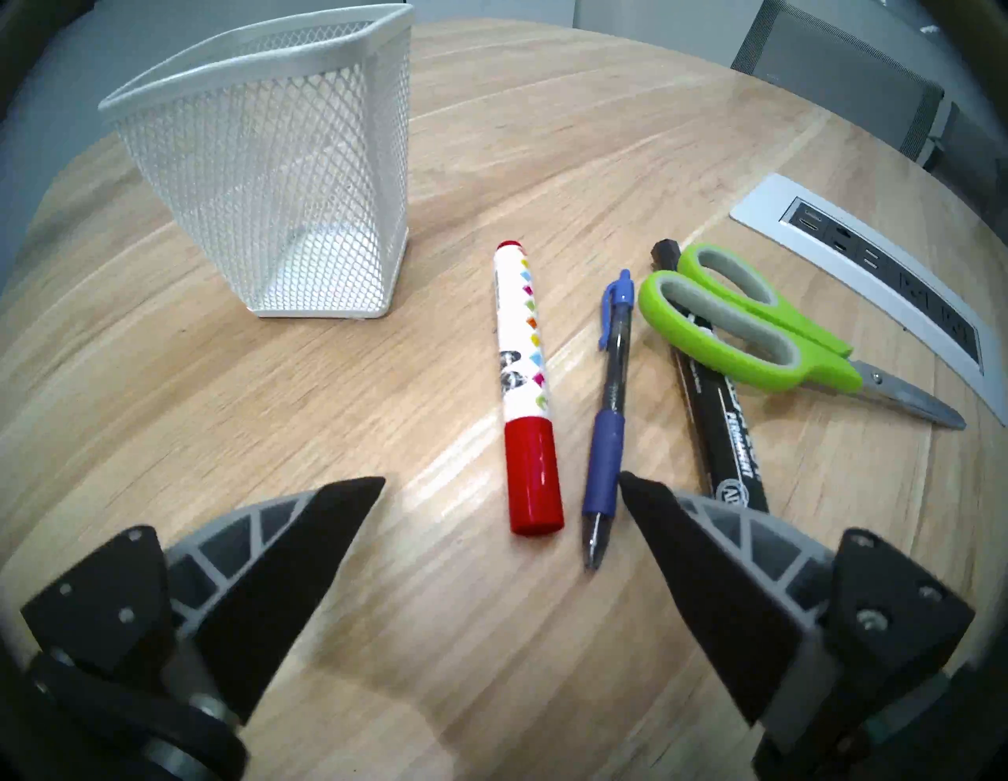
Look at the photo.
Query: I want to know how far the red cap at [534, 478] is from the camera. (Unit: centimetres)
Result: I'd estimate 11.8 centimetres.
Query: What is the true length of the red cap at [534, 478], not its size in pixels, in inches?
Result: I'd put the red cap at [534, 478] at 1.5 inches.
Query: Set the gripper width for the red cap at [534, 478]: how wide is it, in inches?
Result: 0.6 inches
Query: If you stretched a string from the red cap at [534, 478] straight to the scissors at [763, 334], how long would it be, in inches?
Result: Best guess: 4.4 inches.
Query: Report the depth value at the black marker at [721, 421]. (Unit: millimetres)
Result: The black marker at [721, 421] sits about 131 millimetres away.
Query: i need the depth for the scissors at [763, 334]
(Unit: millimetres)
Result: 145 millimetres, roughly.
